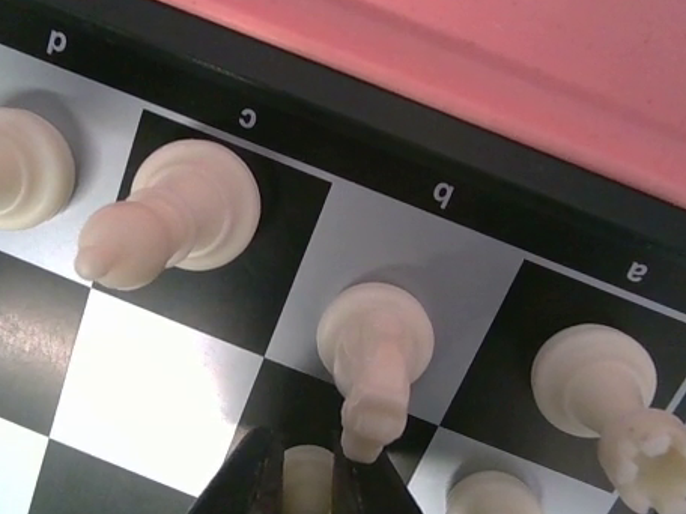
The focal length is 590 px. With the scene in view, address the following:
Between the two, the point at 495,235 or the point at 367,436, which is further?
the point at 495,235

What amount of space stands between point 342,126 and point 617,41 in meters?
0.047

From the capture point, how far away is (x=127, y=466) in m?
0.106

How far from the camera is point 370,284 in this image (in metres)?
0.092

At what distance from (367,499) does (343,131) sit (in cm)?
5.1

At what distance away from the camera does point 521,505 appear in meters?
0.097

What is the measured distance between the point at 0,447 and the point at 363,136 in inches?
3.48

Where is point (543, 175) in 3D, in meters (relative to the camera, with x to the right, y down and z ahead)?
(0.030, -0.012, 0.089)

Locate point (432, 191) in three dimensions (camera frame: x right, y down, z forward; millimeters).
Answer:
(13, -10, 90)

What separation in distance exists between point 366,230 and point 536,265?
0.027 m

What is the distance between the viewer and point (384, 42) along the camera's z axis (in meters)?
0.093

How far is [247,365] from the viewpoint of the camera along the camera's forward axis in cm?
9.9

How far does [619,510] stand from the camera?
0.103 meters

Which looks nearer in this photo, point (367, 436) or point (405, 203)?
point (367, 436)

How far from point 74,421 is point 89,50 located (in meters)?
0.065

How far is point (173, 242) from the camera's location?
0.068 m

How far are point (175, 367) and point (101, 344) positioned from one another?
0.014m

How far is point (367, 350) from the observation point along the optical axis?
2.99 inches

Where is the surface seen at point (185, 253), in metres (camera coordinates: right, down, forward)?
(-0.020, 0.000, 0.074)

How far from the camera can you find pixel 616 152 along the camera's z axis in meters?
0.091
